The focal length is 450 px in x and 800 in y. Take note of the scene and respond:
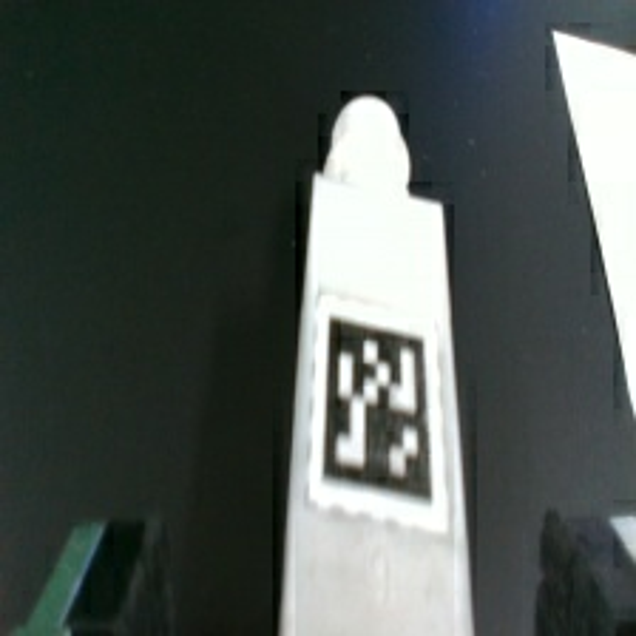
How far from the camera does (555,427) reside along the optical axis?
123 millimetres

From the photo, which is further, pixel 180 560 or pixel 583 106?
pixel 583 106

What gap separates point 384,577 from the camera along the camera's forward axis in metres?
0.07

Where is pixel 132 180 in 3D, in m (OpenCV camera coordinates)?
(-0.057, -0.022, 0.134)

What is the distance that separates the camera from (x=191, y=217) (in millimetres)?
132

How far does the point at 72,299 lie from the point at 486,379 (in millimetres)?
112

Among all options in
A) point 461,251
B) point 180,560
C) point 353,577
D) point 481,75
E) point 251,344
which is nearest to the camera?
point 353,577

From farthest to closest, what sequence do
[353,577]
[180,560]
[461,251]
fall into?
[461,251] → [180,560] → [353,577]

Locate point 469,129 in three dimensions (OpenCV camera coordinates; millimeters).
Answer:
(53, -37, 162)

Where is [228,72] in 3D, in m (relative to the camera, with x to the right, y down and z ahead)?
(-0.033, -0.047, 0.156)

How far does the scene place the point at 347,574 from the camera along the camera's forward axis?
7.0 cm

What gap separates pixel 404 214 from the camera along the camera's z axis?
0.330 feet

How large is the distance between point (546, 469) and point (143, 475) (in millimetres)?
101

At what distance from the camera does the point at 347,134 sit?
0.383 feet

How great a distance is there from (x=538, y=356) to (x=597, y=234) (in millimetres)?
43

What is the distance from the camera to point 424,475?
7.8cm

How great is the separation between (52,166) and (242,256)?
58 mm

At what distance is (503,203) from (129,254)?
11.8 centimetres

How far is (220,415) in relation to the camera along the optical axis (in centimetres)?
11.1

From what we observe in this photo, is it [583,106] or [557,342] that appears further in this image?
[583,106]

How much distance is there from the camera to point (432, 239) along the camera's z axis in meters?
0.10

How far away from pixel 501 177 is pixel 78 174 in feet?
0.44

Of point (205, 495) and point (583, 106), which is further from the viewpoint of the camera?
point (583, 106)
